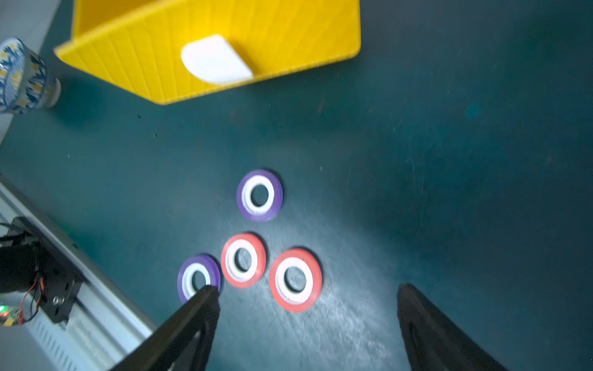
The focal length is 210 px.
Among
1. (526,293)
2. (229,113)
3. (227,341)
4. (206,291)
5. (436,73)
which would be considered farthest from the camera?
(229,113)

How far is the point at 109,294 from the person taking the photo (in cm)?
27.8

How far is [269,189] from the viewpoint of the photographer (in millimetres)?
231

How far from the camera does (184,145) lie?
28.1 centimetres

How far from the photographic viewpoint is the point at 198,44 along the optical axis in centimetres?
12.6

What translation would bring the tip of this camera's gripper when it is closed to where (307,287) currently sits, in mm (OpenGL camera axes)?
(3, -46, -110)

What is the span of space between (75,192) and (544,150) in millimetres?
587

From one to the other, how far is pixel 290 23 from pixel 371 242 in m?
0.176

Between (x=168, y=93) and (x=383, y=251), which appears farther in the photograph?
(x=383, y=251)

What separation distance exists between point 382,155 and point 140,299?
0.338 metres

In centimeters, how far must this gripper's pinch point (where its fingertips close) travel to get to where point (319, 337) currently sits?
14.0

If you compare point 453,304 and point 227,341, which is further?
point 227,341

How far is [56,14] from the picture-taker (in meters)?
0.424

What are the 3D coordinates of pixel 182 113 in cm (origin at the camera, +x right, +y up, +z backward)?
(-16.4, 8.9, -29.1)

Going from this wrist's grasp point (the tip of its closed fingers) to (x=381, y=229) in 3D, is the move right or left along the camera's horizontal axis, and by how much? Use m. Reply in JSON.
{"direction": "right", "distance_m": 0.074}

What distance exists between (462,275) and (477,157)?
9.6 cm

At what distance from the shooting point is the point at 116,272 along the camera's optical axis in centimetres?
28.5

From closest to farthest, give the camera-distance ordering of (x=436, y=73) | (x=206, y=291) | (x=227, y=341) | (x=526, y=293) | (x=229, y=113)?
(x=206, y=291)
(x=526, y=293)
(x=436, y=73)
(x=227, y=341)
(x=229, y=113)

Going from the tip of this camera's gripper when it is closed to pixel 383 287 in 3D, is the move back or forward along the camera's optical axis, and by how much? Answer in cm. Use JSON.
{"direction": "forward", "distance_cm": 9.7}

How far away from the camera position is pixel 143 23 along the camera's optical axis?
11.5 centimetres

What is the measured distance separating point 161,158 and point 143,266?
136mm

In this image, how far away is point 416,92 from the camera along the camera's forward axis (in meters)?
0.206

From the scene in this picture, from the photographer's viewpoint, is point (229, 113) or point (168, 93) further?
point (229, 113)

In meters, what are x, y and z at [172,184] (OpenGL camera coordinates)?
(-0.170, -0.002, -0.278)

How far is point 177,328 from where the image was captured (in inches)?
2.63

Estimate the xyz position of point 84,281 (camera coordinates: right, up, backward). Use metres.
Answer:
(-0.306, -0.132, -0.296)

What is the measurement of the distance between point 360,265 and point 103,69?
250 mm
